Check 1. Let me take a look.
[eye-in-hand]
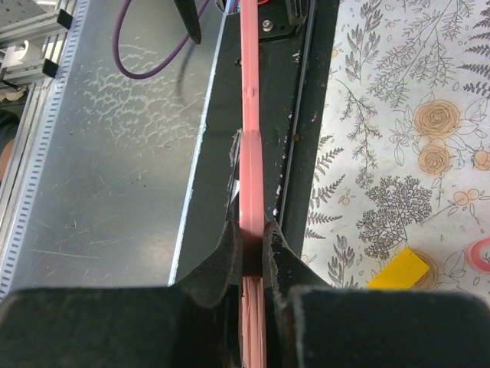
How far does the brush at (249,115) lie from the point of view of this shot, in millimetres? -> Maybe 164mm.
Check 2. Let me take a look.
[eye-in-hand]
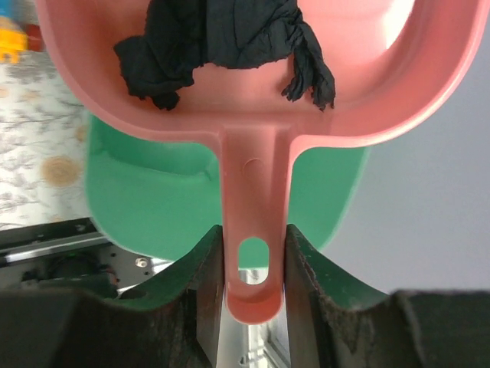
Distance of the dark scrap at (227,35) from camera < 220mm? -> Yes
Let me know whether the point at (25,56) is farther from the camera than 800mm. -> No
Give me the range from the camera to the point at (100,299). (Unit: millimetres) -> It's roughly 37mm from the lens.
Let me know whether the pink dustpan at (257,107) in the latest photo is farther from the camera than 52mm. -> Yes
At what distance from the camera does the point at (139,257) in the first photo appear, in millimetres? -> Maybe 444mm.
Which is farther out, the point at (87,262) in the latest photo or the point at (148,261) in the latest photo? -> I'd go with the point at (148,261) in the latest photo.
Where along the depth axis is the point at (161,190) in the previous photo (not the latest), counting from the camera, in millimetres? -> The depth is 453mm.
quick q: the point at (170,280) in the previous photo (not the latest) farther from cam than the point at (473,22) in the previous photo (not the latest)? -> Yes
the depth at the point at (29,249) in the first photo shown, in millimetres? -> It's 565mm away.
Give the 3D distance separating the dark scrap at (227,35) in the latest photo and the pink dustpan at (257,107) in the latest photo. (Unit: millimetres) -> Around 28mm, point to point.
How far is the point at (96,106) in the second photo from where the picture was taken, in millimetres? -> It's 111mm away.
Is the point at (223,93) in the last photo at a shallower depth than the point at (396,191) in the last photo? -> Yes
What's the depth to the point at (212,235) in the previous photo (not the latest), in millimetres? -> The camera is 398mm from the point at (212,235) in the previous photo (not the latest).
